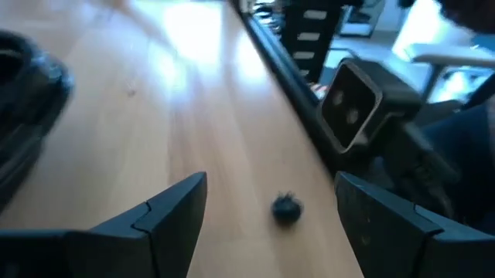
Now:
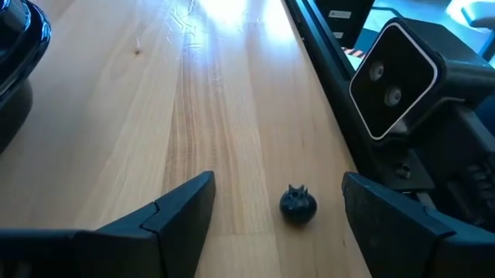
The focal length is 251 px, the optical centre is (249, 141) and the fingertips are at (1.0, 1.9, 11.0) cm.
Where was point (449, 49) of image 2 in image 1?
[385, 79]
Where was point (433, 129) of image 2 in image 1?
[386, 138]
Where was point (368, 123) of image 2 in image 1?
[338, 138]
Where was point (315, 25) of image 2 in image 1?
[284, 65]
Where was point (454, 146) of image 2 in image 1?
[402, 150]
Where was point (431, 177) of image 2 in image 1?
[390, 178]
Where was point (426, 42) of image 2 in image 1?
[368, 75]
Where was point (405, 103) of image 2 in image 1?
[361, 120]
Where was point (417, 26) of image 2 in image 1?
[360, 64]
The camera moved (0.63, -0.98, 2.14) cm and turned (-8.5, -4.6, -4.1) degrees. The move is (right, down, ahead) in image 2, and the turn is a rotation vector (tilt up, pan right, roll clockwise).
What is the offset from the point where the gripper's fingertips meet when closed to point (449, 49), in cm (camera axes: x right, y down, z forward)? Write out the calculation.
In image 1: (385, 79)
Lens distortion: small
With the camera's turn undone = (385, 79) rotated by (8.5, 4.6, 4.1) degrees = (426, 45)
Parallax in x = 426 - 449 = -23 px
Pixels from centre = 426 - 249 = 177 px
Depth = (focal length · move right - pixels from centre · move ahead) / parallax = (251 · 0.63 - 177 · 2.14) / (-23) = (158.13 - 378.78) / (-23) = -220.65 / (-23) = 9.6 cm
Right of the camera ≈ 7.8 cm
Down from the camera ≈ -3.6 cm
From the fingertips = (right, down, depth) - fingertips = (7.8, -3.6, 9.6) - (1.0, 1.9, 11.0) = (6.8, -5.5, -1.4) cm
Between the fingers? no
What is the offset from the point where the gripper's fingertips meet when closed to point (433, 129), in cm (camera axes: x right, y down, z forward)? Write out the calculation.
In image 1: (386, 138)
Lens distortion: small, but the shift is too small to rely on once the turn is undone
Depth by eye ≈ 10.7 cm
Right of the camera = (x - centre x) · depth / focal length = (433 - 249) · 10.7 / 251 = 7.8 cm
Down from the camera = (y - centre y) · depth / focal length = (129 - 141) · 10.7 / 251 = -0.5 cm
From the fingertips = (right, down, depth) - fingertips = (7.8, -0.5, 10.7) - (1.0, 1.9, 11.0) = (6.8, -2.4, -0.3) cm
Between the fingers? no
